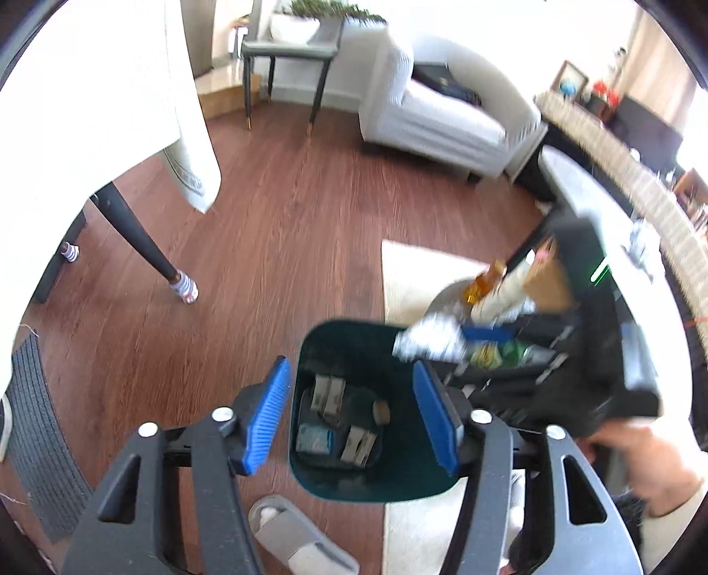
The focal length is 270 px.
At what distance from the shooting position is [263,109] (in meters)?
1.203

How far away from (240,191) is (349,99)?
100.7cm

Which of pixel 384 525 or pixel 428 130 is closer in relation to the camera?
pixel 384 525

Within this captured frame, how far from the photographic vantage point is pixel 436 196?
104.5 cm

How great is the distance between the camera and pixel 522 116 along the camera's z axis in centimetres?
77.8

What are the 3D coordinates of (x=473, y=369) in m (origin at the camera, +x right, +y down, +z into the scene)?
(0.073, 0.046, 0.147)

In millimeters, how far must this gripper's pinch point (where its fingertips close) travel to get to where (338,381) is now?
431

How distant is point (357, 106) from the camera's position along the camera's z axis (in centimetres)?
135.0

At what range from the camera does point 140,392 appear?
17.28 inches

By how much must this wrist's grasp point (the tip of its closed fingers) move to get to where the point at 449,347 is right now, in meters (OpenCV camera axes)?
(0.077, 0.008, 0.072)

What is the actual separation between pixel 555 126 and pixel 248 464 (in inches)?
72.73

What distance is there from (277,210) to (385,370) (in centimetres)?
58.9

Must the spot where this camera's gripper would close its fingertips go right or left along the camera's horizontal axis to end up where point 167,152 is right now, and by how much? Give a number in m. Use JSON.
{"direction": "left", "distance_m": 0.257}

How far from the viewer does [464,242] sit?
930 mm

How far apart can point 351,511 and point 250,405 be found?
532mm

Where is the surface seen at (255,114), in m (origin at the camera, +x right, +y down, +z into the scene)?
(-0.510, -0.949, 1.155)

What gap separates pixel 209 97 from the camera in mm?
1062

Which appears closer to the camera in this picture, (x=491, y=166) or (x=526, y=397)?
(x=526, y=397)

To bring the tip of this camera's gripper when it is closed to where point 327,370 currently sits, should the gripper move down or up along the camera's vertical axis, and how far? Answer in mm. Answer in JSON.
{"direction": "down", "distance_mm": 115}

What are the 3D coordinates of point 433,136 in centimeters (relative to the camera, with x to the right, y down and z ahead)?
(32.9, -62.5, 92.3)

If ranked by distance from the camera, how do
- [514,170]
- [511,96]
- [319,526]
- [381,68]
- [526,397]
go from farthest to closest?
[514,170]
[511,96]
[381,68]
[319,526]
[526,397]

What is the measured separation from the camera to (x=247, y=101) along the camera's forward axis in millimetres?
937

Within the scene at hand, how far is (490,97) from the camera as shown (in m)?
0.916

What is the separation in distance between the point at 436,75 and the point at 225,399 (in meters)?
1.461

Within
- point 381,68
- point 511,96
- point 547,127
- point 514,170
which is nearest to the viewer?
point 381,68

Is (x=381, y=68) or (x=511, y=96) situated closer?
(x=381, y=68)

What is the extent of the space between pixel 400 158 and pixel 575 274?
1.249 meters
